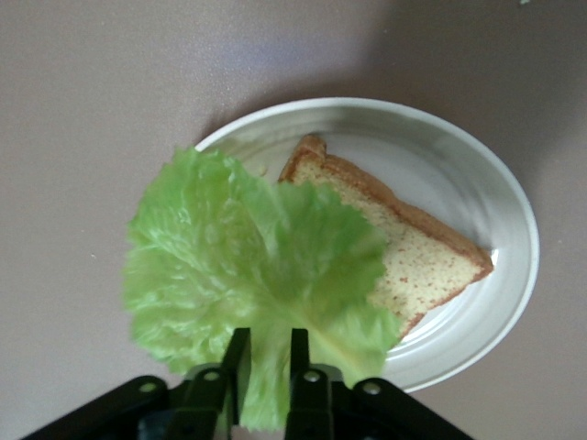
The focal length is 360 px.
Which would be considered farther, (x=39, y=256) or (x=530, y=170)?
(x=39, y=256)

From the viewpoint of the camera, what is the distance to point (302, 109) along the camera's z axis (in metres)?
0.147

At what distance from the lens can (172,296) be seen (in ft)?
0.485

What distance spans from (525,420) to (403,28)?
30.7cm

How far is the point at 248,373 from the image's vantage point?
0.492ft

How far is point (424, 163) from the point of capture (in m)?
0.164

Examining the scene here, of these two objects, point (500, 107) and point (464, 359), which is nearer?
point (500, 107)

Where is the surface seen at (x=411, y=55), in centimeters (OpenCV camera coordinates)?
(4.9, -7.0, 14.9)

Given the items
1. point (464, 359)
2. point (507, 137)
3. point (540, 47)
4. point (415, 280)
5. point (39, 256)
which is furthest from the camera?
point (39, 256)

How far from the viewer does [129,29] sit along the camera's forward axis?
6.09 inches

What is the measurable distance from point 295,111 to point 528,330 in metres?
0.207

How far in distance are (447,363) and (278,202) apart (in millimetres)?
156

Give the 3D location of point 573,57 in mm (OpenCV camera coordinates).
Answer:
(114, -67, 144)

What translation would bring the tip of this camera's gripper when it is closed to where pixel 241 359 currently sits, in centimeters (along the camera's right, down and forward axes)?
(-1.0, -0.6, -2.8)

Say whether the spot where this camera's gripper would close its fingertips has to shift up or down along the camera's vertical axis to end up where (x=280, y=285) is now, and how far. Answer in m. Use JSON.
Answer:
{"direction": "up", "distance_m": 0.034}

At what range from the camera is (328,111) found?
14.9 cm

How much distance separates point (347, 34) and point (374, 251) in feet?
0.306

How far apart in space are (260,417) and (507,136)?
0.166 m

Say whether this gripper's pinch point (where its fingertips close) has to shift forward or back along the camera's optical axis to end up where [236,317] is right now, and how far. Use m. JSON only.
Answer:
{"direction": "back", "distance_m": 0.018}

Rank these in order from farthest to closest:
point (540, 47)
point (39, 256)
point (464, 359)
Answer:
1. point (39, 256)
2. point (464, 359)
3. point (540, 47)

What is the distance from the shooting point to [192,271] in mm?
146

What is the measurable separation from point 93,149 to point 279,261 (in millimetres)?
123

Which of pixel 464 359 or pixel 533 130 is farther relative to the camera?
pixel 464 359

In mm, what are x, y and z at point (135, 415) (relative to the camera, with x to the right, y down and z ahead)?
(-45, 55, 100)

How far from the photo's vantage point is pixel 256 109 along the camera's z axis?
0.169 m

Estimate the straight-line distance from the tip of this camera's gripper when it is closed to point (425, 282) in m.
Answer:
0.088

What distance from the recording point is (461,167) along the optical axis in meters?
0.161
